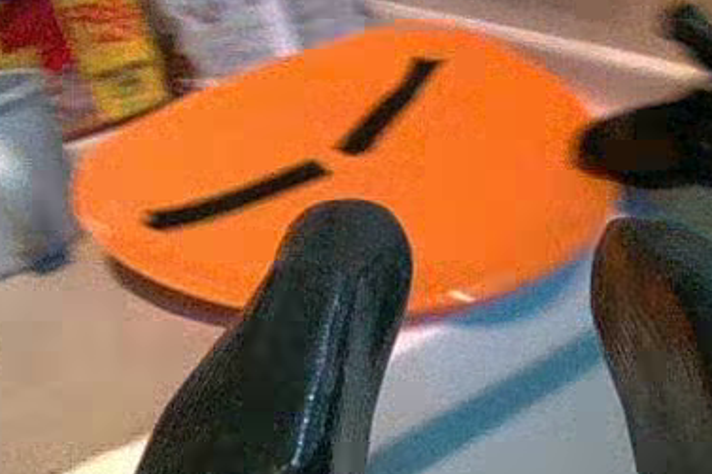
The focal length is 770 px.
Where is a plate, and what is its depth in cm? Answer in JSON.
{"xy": [435, 123], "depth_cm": 37.0}
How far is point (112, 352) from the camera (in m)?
0.287
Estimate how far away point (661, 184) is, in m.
0.287
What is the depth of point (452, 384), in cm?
27.1
